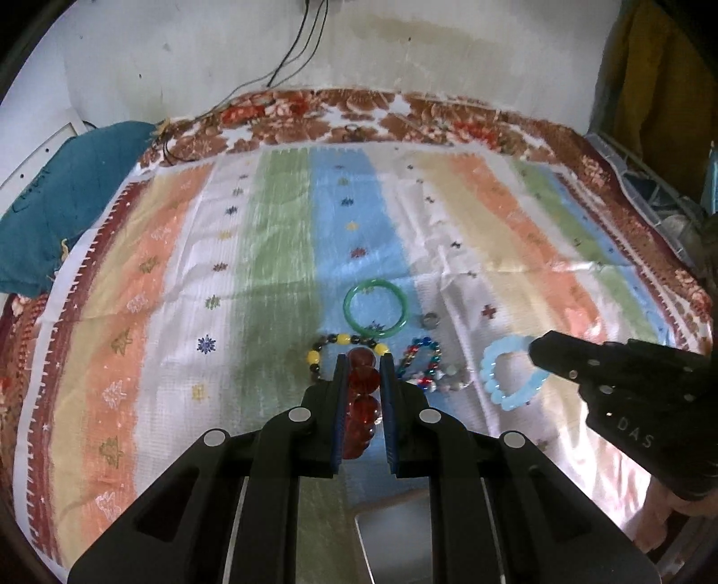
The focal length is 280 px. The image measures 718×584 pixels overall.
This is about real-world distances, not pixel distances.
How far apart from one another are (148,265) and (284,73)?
68.9 cm

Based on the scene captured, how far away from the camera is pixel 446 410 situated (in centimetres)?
24.4

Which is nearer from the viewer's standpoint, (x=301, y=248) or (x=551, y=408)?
(x=551, y=408)

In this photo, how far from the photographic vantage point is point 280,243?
0.364 metres

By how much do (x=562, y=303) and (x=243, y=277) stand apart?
0.448 m

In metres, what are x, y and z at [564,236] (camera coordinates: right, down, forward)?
(0.415, -0.126, 0.452)

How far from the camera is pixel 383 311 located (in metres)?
0.312

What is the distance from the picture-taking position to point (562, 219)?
49.2 centimetres

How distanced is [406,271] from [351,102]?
636 millimetres

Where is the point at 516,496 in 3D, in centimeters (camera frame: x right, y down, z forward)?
(3.5, 4.6, 4.4)

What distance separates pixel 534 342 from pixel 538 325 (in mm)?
201

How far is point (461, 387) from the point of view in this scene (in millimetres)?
257

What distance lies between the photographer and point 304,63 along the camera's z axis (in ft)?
1.937

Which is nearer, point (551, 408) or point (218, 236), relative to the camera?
point (551, 408)

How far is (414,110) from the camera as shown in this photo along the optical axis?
0.666 metres

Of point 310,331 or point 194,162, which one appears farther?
point 194,162

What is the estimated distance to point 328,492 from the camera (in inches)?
7.47

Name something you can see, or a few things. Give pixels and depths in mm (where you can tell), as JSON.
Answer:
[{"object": "yellow-and-dark bead bracelet", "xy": [312, 358]}, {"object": "green bangle", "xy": [348, 309]}, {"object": "multicoloured bead bracelet", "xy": [424, 344]}, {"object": "small silvery ring", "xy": [430, 320]}, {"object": "teal cushion", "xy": [58, 211]}, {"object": "metal tin", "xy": [395, 530], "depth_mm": 169}]
